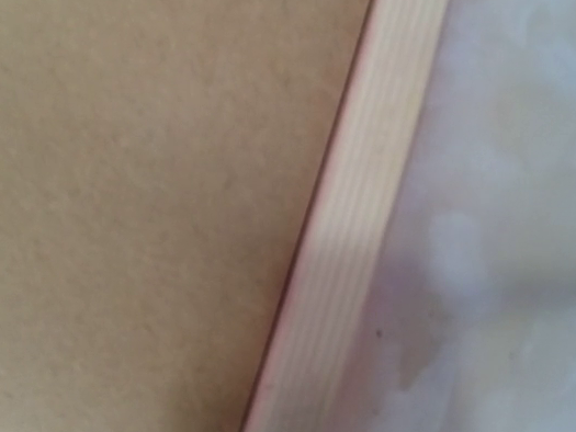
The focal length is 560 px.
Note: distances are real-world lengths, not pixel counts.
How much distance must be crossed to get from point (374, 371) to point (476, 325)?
0.085 feet

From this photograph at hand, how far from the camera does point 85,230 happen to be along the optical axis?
120 mm

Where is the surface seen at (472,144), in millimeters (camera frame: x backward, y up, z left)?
(-126, 16, -43)

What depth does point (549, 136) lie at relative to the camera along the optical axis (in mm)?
127

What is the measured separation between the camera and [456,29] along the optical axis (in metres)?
0.126

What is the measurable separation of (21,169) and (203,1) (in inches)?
2.24

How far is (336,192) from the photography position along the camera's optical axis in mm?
123

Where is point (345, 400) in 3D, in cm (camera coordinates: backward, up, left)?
(-12.3, -4.2, -1.3)

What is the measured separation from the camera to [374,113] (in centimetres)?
12.3

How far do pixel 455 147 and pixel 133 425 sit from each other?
0.319 feet

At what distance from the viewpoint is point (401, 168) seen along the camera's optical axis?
0.124m

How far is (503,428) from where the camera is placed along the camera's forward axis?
125mm

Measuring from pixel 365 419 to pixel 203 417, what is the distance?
0.037 m

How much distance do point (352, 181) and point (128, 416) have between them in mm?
73

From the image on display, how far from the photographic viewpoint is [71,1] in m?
0.121

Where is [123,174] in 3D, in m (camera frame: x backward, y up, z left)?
(-0.121, 0.009, 0.037)

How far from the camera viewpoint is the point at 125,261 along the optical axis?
120 millimetres
